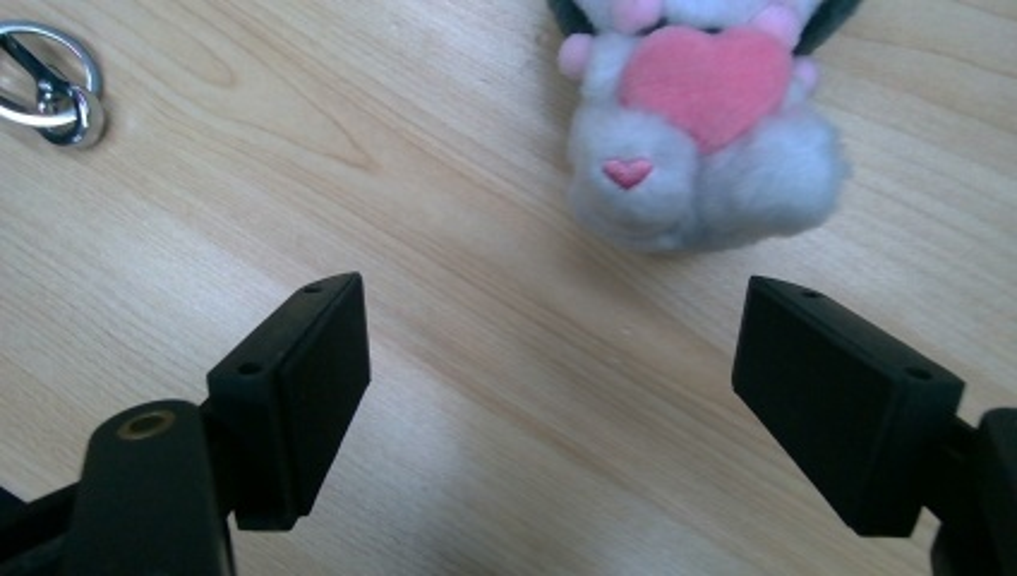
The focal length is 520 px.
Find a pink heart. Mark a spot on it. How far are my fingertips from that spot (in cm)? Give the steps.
Where the fingertips would meet: pixel (548, 318), depth ≈ 11.2 cm
Pink heart: pixel (701, 133), depth ≈ 9.7 cm
Forward = object depth − fingertip depth = 9.7 − 11.2 = -1.5 cm
Right of the fingertips ≈ 2.7 cm
Down from the fingertips ≈ -3.5 cm
Straight-line distance = √(forward² + right² + down²) = √((-1.5)² + 2.7² + (-3.5)²) = 4.7 cm
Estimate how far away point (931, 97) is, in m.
0.14
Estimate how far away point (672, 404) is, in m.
0.14
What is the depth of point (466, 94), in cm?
14.9
